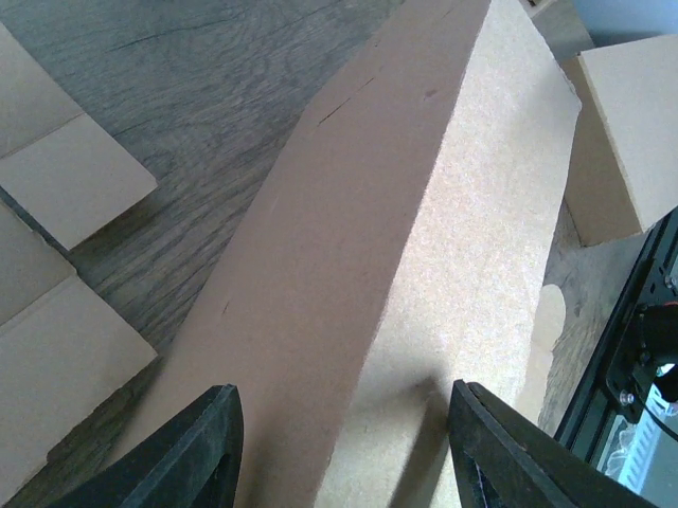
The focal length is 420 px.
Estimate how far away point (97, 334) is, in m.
0.202
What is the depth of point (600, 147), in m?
0.397
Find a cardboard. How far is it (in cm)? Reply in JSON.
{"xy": [622, 184], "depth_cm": 39.3}
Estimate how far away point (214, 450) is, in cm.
7.6
